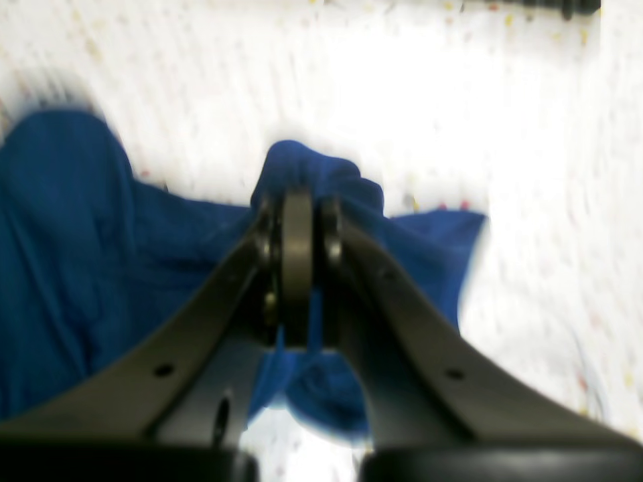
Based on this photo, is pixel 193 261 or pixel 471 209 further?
pixel 471 209

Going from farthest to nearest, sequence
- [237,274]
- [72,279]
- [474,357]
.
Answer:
[72,279] → [237,274] → [474,357]

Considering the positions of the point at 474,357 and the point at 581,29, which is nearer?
the point at 474,357

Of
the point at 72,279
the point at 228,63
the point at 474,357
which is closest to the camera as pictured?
the point at 474,357

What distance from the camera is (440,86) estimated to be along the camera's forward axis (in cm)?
36.8

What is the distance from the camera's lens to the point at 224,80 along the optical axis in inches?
13.75

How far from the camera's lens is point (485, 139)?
1.204ft

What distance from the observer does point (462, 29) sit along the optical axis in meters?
0.377

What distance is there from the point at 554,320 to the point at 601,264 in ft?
0.239

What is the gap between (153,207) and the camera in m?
0.311

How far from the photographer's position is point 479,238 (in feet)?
1.175

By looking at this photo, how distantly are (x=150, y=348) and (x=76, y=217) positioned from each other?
0.303 meters

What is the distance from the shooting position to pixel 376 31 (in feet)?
1.207

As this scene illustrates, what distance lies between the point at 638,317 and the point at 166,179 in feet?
1.551

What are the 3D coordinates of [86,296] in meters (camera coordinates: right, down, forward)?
(-0.196, 0.046, 0.297)

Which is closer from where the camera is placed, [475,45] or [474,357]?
[474,357]

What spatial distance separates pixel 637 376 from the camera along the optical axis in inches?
14.18

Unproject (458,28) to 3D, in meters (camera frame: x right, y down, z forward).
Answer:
(0.138, -0.215, 0.376)

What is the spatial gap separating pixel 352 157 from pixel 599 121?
255mm

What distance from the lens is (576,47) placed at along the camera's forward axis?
0.385m

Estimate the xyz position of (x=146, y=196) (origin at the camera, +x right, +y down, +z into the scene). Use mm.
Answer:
(-152, -39, 312)

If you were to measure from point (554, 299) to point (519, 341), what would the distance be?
0.054 m

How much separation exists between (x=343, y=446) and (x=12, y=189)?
355mm
